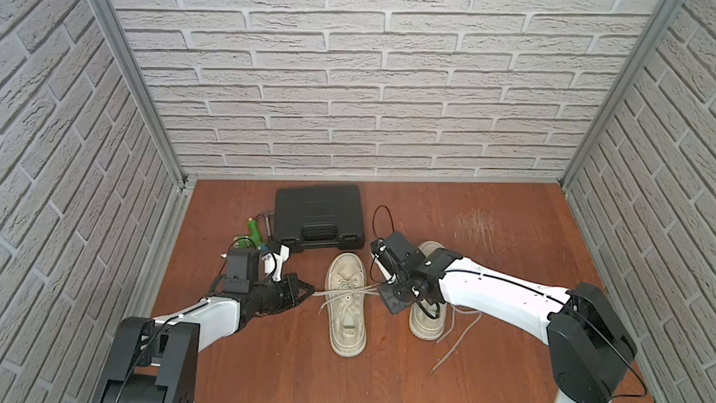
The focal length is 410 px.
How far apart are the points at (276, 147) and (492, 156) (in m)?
0.639
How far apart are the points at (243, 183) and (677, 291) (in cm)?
110.5
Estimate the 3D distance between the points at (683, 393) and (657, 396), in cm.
7.1
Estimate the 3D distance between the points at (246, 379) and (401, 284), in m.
0.407
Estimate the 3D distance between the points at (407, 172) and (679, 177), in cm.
65.9
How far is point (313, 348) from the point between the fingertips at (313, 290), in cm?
12.8
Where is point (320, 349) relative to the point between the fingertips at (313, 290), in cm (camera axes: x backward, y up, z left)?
2.1, -12.8, -1.8
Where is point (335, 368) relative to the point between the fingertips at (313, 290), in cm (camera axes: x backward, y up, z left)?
4.1, -16.1, -5.0
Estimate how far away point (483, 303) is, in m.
0.583
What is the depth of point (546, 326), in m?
0.480
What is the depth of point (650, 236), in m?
0.921
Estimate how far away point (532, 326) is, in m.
0.522
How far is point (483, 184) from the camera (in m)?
1.231
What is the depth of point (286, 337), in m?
0.920
